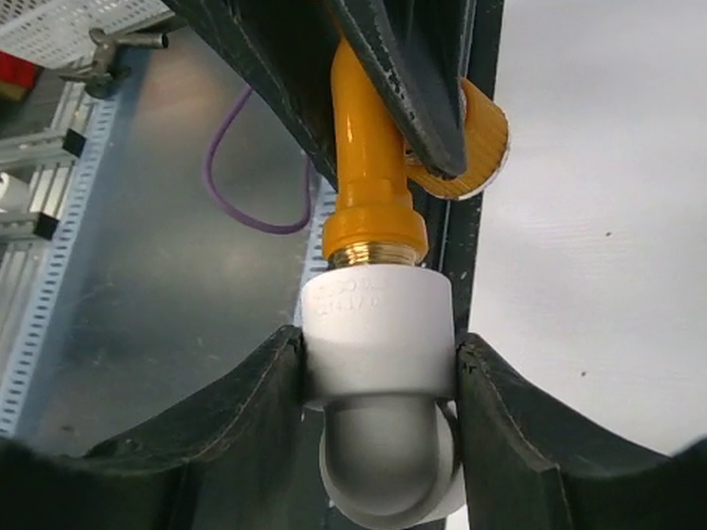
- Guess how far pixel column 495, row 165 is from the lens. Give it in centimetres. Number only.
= 19.2
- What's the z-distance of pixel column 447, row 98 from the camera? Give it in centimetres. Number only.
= 16.0
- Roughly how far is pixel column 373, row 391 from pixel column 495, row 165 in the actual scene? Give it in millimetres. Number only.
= 102
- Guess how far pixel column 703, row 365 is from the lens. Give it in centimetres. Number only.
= 36.7
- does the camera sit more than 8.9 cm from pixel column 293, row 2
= Yes.
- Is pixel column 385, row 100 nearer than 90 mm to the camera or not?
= No.
